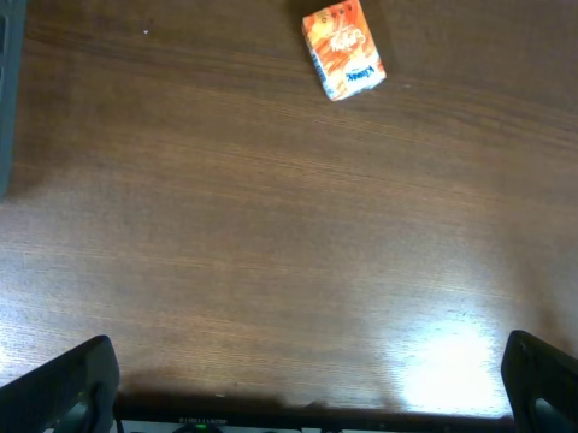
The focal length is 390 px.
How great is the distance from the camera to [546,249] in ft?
1.360

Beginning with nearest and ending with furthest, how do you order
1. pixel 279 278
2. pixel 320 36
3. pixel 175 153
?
1. pixel 320 36
2. pixel 175 153
3. pixel 279 278

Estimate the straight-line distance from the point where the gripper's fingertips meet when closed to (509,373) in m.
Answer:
0.048

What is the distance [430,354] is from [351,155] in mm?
233

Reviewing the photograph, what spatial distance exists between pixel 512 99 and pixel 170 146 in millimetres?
345

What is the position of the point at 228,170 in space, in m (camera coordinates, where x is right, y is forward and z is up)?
(-0.056, 0.372, 0.044)

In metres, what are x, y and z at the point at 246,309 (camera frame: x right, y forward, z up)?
(-0.042, 0.391, -0.093)

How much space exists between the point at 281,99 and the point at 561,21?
30.3 cm

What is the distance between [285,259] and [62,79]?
10.04 inches

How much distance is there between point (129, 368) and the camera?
38.7 centimetres

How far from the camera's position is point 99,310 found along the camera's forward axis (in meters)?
0.378

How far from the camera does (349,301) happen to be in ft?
1.313

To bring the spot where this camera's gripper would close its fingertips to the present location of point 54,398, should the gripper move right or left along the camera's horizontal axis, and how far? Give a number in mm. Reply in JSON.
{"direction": "left", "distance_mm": 49}

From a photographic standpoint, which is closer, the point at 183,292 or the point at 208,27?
the point at 208,27

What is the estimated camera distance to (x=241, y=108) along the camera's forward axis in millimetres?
366

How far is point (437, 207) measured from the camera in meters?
0.397

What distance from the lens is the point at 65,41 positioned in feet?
1.134

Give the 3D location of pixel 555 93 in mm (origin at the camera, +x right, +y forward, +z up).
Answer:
(281, 392, 130)

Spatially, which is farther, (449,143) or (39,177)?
(449,143)

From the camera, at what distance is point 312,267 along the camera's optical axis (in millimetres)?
392

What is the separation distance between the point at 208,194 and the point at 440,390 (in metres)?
0.328

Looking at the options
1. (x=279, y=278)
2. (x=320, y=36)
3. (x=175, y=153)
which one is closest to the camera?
(x=320, y=36)

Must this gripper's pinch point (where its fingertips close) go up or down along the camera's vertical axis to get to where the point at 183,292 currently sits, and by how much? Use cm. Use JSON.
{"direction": "down", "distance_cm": 4.0}

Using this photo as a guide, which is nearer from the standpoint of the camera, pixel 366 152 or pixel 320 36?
pixel 320 36

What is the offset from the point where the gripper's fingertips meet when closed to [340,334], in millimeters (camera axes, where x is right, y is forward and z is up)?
(49, 309, -89)

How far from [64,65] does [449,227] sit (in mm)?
393

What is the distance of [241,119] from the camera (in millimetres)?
367
